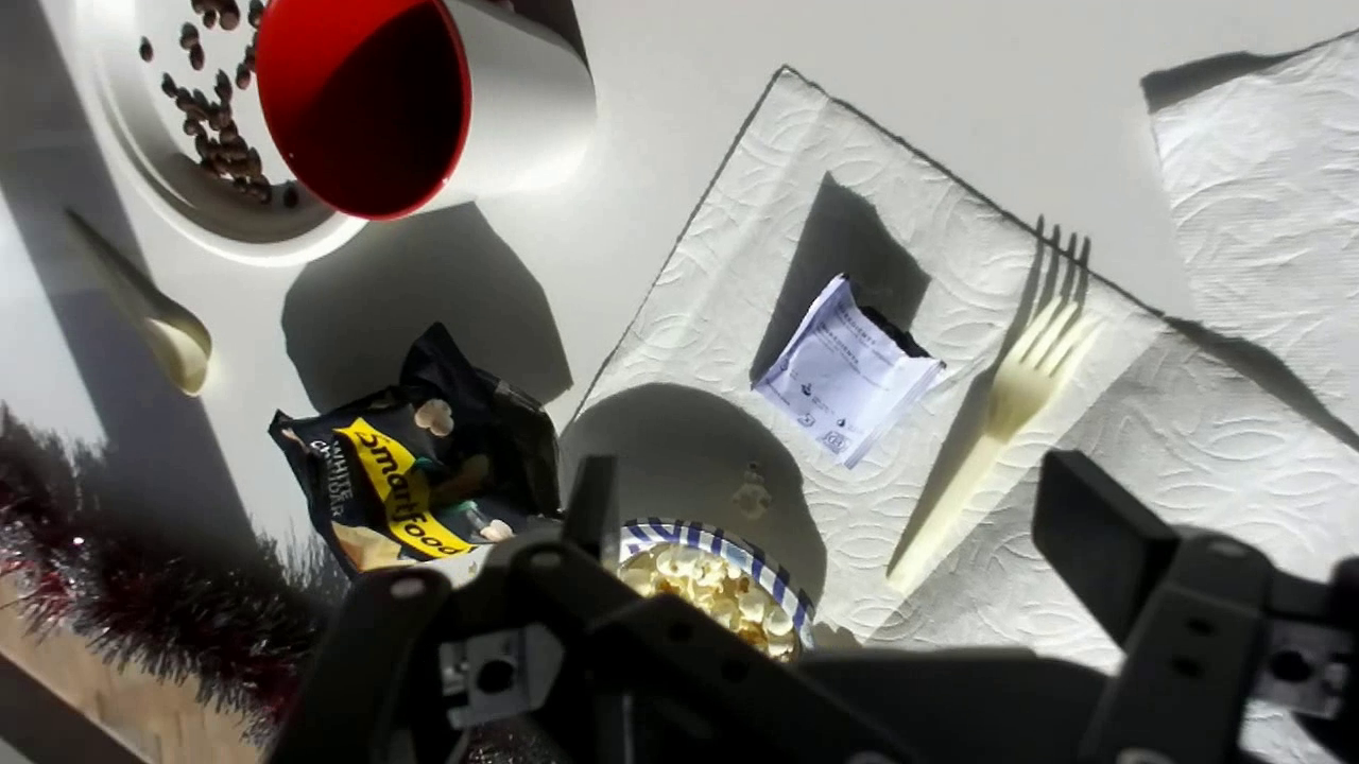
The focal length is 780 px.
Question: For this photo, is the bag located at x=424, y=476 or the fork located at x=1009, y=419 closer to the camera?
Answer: The fork.

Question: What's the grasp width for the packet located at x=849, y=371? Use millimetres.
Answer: ~60 millimetres.

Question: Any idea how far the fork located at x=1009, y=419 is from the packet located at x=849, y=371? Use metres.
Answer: ~0.072 metres.

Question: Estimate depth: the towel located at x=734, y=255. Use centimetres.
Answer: ~36.5 centimetres.

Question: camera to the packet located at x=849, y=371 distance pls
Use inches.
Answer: ~13.4 inches.

